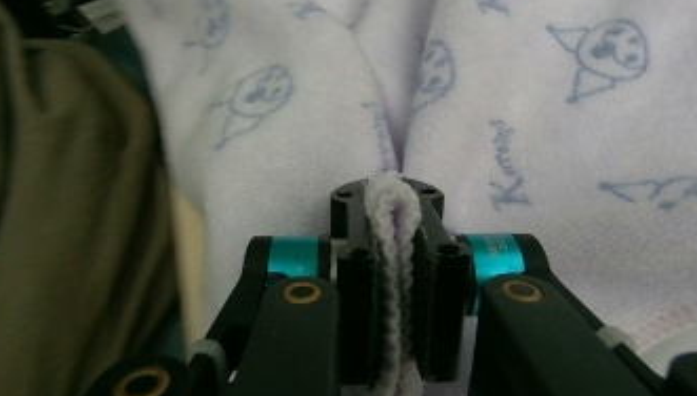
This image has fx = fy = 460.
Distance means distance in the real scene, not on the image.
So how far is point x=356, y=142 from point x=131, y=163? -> 166 mm
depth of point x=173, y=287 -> 234 mm
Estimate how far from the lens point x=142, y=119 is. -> 265 mm
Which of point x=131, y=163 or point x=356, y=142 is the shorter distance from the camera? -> Point x=356, y=142
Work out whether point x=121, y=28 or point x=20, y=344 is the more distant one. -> Point x=121, y=28
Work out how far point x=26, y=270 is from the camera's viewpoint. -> 191 mm
